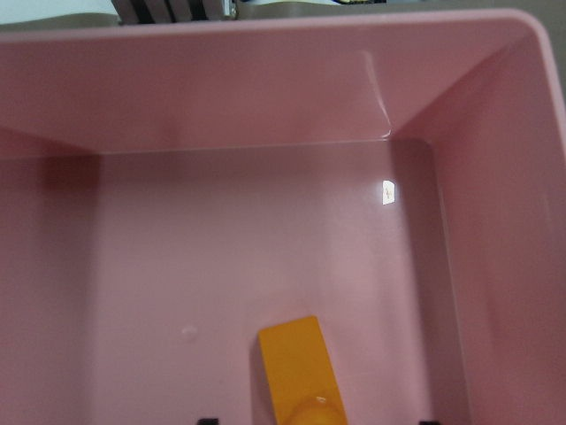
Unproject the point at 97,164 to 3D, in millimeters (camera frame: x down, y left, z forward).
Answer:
(-29, 116, 254)

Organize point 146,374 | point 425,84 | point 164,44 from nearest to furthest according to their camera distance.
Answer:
point 164,44
point 425,84
point 146,374

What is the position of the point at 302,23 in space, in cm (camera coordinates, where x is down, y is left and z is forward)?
(-7.4, -0.7, 16.2)

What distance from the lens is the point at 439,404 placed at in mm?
221

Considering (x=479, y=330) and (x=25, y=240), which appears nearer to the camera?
(x=479, y=330)

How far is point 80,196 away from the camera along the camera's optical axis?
0.249m

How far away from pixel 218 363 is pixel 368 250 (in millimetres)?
106

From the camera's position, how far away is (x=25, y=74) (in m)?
0.179

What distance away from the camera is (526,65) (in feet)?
0.545

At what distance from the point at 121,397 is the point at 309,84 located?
19.2cm

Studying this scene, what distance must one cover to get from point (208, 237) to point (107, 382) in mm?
95

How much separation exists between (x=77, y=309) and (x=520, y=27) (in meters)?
0.258

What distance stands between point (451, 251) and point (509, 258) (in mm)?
57

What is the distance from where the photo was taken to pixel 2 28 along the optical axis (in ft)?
0.915

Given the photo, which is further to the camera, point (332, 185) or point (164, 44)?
point (332, 185)

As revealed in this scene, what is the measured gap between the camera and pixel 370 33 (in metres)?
0.166

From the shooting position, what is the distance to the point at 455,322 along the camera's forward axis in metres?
0.231

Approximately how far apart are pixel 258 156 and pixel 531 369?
0.583ft

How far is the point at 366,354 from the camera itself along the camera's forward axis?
227mm

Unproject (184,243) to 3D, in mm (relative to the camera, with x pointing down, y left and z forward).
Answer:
(19, 59, 242)

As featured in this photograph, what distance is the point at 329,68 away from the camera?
18.6cm

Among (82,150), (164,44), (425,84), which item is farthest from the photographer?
(82,150)
